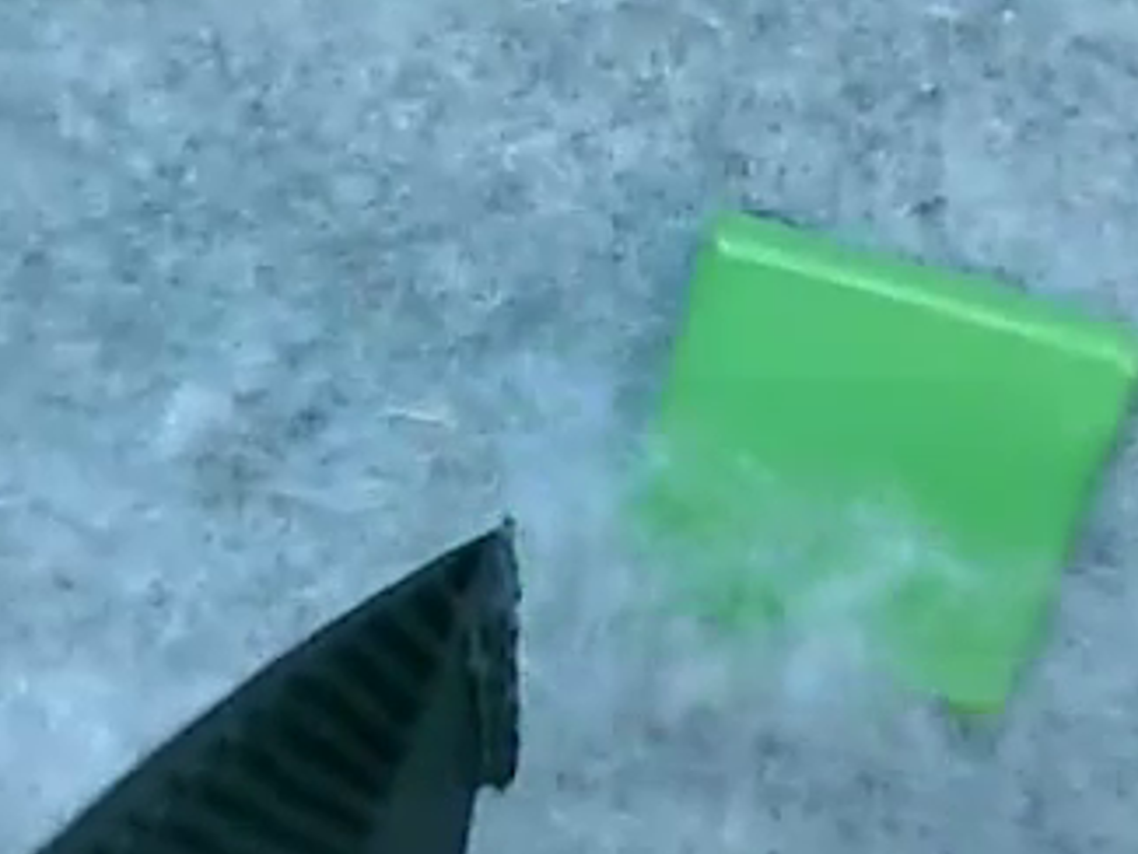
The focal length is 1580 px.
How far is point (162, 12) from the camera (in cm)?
12.4
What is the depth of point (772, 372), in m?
0.125
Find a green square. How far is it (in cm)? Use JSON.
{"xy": [887, 428], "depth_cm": 12.4}
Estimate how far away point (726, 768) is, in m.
0.144
